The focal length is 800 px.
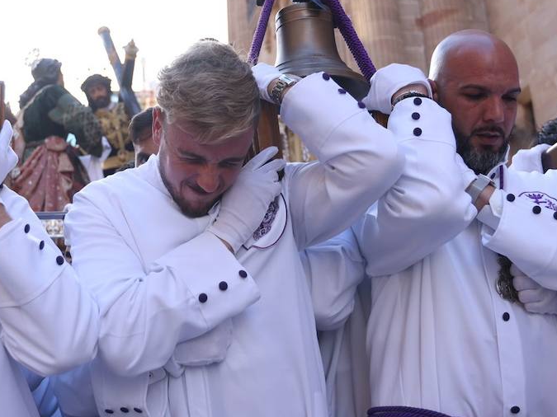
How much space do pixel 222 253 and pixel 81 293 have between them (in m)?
0.42

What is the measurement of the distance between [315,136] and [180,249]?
54cm

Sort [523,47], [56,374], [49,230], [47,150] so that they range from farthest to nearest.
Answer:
[523,47] → [47,150] → [49,230] → [56,374]

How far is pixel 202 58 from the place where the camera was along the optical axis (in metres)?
2.45

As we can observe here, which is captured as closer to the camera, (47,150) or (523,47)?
(47,150)

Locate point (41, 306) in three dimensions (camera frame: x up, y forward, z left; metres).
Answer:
(-0.27, 2.17, 0.64)

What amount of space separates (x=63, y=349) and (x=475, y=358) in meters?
1.26

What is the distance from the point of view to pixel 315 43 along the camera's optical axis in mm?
2779

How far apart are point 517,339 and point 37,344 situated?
1.45m

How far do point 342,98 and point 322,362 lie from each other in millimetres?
940

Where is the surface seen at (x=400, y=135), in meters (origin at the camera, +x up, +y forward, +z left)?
(0.23, 2.58, -0.39)

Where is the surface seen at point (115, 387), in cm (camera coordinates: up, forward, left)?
(-51, 231, 47)

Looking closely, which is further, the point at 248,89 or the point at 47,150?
the point at 47,150

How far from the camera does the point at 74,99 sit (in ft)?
23.3

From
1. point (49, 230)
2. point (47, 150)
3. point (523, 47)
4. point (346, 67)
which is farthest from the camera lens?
point (523, 47)

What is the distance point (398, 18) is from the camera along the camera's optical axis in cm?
1519

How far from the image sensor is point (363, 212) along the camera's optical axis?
8.41 feet

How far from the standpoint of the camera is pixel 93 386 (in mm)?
2392

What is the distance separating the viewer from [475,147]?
2891 millimetres

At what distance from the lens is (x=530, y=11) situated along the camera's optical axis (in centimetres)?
1381

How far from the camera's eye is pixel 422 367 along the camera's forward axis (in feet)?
8.56

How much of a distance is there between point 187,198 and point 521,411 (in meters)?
1.19
